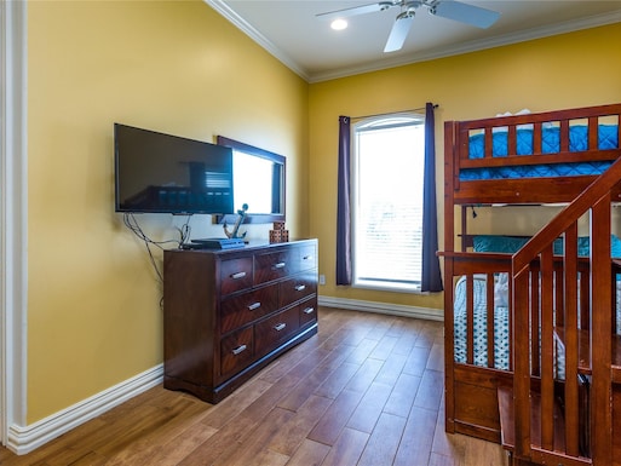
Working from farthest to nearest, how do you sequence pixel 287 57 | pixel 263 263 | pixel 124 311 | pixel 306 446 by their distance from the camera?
pixel 287 57 → pixel 263 263 → pixel 124 311 → pixel 306 446

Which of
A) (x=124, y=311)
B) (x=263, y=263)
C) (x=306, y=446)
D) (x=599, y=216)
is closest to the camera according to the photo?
(x=599, y=216)

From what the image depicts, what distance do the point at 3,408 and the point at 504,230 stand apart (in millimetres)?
4139

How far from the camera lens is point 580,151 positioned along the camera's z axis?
5.42 ft

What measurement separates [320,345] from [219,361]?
3.84ft

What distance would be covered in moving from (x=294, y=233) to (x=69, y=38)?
286 cm

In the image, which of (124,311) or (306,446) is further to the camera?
(124,311)

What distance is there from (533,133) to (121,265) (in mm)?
2388

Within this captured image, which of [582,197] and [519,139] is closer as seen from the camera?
[582,197]

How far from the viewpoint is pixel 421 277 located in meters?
3.89

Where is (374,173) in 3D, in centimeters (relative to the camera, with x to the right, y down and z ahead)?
(78, -72, 426)

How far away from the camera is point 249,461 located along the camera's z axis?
1.59 m

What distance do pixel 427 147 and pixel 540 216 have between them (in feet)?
4.30

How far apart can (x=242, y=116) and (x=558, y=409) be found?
121 inches

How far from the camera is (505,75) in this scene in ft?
11.8

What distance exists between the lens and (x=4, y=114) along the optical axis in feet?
5.20

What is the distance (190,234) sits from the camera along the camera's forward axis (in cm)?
264

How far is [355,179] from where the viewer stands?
4330 mm

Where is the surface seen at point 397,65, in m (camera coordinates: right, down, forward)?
(1.00, -1.93, 4.04)

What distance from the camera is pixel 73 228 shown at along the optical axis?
184 centimetres

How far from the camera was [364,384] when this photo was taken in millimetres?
2381

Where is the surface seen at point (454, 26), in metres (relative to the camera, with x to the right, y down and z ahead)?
(1.35, -1.95, 3.32)

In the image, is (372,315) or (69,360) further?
(372,315)
